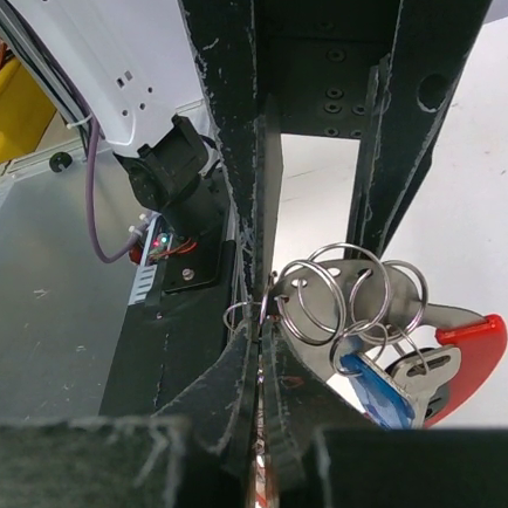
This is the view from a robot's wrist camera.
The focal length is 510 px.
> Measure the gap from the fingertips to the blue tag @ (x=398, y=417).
Close to 5.0 centimeters.
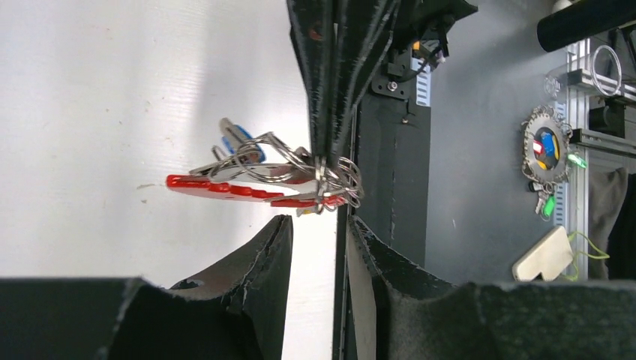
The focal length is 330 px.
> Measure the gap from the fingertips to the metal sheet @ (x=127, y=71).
Close to 31.4 centimeters.
